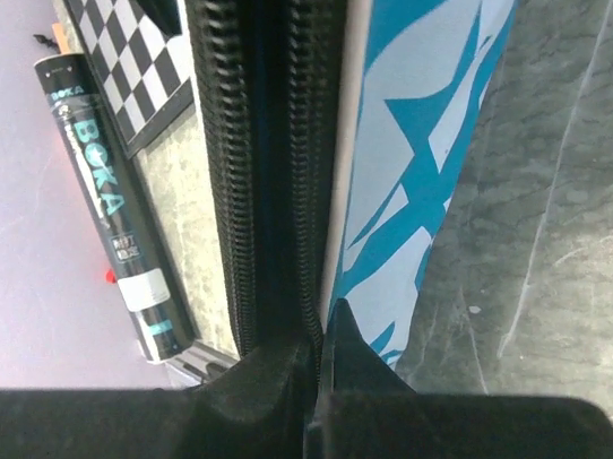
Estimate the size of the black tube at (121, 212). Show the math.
Actual size ≈ 39.1 cm
Edge pixels: (61, 56), (176, 354)
Apparent size = sqrt((176 - 61)^2 + (354 - 56)^2) = 319 px
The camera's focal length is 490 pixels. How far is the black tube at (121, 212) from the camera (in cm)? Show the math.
Distance from the camera = focal length * actual size / apparent size = 490 * 39.1 / 319 = 60.1 cm
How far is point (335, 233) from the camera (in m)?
0.100
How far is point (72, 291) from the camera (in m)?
0.726
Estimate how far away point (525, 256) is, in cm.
26.4
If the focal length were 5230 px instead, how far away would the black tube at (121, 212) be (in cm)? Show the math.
Distance from the camera = focal length * actual size / apparent size = 5230 * 39.1 / 319 = 641.0 cm
